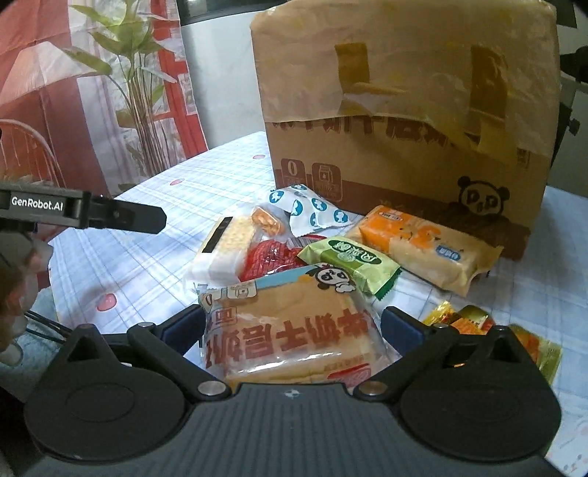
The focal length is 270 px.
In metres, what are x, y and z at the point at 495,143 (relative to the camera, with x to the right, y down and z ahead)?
(0.120, -0.058, 0.120)

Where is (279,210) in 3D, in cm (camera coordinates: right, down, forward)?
(-1.1, -3.0, 25.6)

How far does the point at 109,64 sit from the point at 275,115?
0.606m

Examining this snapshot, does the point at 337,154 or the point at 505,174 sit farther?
the point at 337,154

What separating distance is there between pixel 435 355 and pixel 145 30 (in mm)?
925

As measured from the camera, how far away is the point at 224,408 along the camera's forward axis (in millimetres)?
49

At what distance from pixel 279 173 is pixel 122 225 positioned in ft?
0.670

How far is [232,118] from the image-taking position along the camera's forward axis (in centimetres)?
113.8

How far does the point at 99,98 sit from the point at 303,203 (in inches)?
25.56

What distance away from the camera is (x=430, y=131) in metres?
0.183

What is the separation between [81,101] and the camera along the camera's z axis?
17.87 inches

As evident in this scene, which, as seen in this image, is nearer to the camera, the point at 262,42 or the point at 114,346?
the point at 114,346

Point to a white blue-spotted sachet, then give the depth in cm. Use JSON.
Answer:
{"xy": [312, 213], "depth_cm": 24.8}

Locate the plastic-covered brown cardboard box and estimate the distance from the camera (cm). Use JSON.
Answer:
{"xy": [404, 110], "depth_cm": 18.4}

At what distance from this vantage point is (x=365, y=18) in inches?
6.07

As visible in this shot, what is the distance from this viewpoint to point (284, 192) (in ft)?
0.860

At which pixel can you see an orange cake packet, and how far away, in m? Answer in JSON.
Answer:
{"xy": [426, 246], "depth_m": 0.176}

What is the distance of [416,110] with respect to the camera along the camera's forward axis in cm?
17.7

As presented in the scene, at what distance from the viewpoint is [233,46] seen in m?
0.968

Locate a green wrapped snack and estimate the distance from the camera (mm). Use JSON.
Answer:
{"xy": [349, 261], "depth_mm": 191}

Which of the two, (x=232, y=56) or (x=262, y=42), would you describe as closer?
(x=262, y=42)
